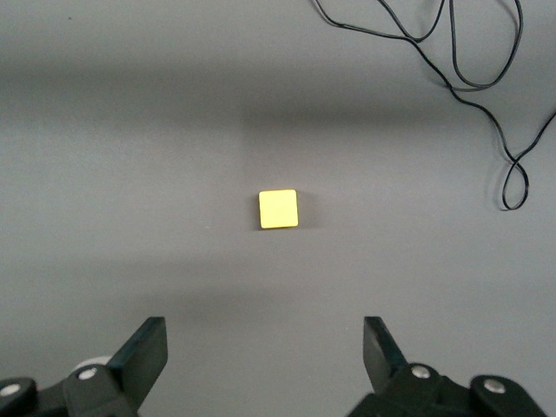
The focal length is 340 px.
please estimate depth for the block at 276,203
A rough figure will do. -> That's 0.46 m.
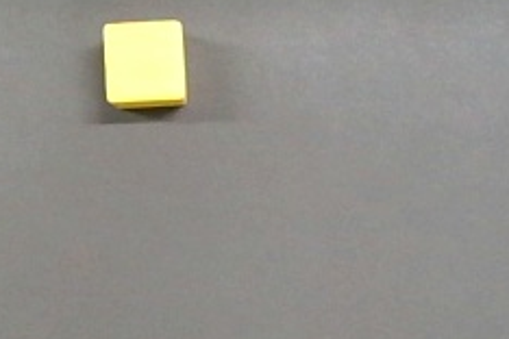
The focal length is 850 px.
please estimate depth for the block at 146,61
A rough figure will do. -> That's 0.54 m.
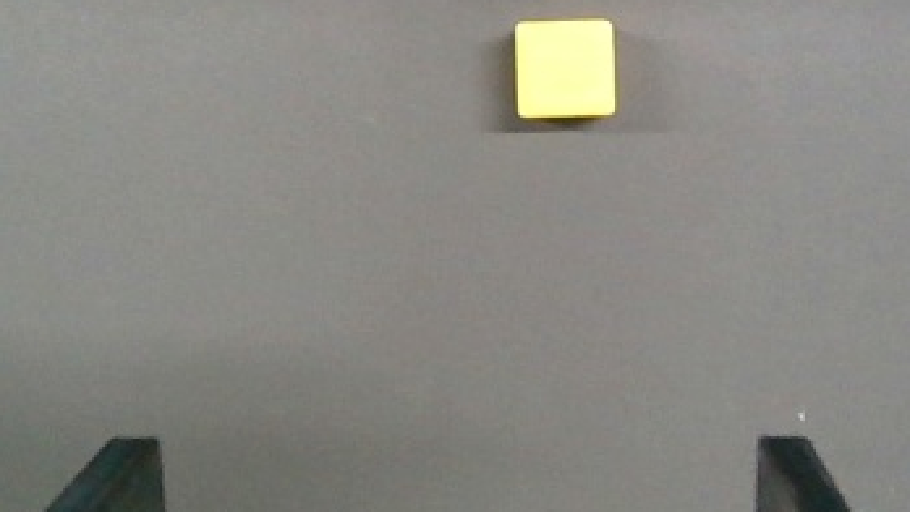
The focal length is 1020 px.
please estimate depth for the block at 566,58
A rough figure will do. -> That's 0.53 m.
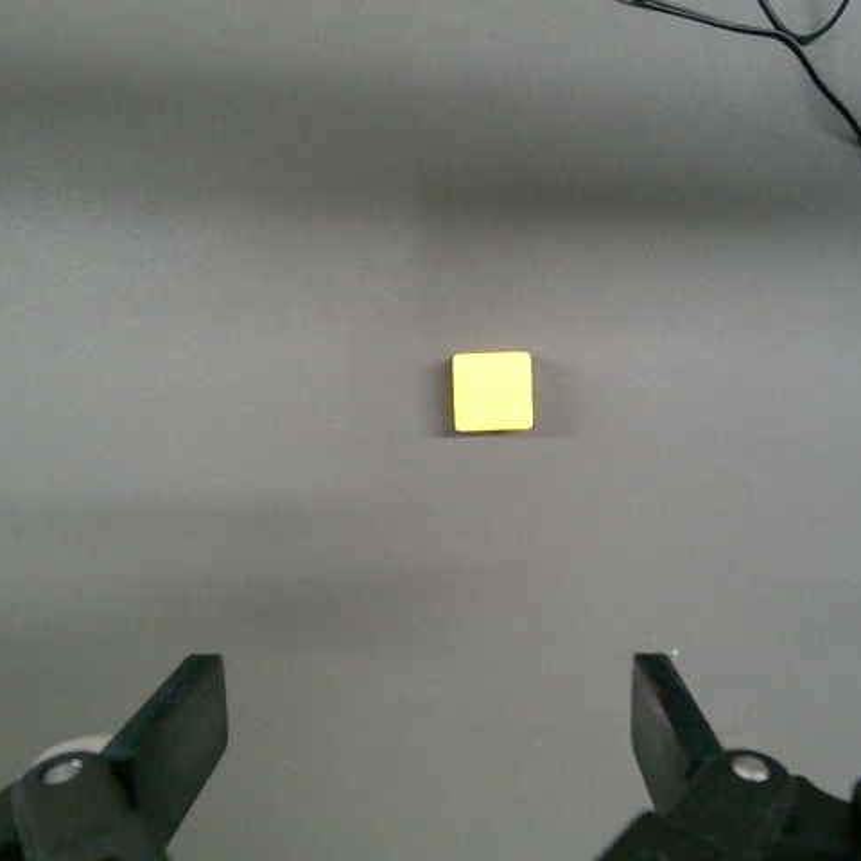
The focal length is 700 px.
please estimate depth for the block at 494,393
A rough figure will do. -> That's 0.45 m.
